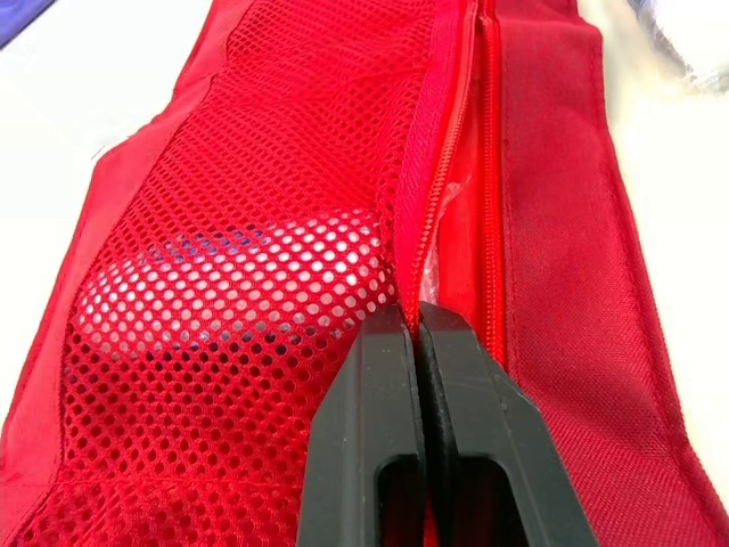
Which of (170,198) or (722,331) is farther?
(170,198)

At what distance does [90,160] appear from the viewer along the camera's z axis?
19.7cm

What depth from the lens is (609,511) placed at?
89 mm

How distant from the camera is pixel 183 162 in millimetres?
158

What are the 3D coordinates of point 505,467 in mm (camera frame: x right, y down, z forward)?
(17, 24, 55)

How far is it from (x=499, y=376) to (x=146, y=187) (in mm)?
140

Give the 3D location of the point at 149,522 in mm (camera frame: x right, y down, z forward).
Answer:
(-50, 58, 103)

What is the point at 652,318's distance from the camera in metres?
0.106

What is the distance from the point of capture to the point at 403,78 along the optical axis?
0.467 feet

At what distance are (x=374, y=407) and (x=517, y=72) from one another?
128 mm

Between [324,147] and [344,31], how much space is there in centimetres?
5.7

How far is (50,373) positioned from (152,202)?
2.39 inches

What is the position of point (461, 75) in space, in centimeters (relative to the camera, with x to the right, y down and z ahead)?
(2.9, -6.0, 13.4)

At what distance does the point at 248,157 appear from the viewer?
15.0cm

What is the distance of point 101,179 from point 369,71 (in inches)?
4.57

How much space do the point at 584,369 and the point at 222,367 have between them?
8.8 centimetres

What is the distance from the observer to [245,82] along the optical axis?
17.7 centimetres

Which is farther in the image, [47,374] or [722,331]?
[47,374]

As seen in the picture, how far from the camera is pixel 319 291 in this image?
108 millimetres

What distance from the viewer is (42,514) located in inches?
4.44
